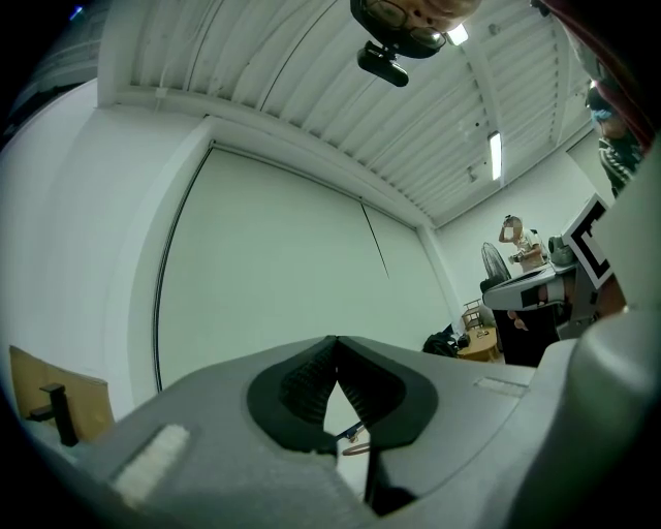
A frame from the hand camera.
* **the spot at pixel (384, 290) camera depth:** 1.3 m.
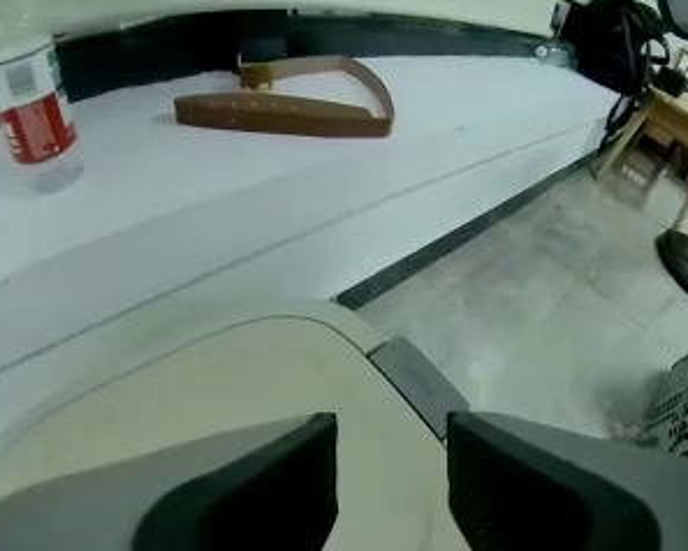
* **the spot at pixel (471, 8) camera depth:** 0.5 m.
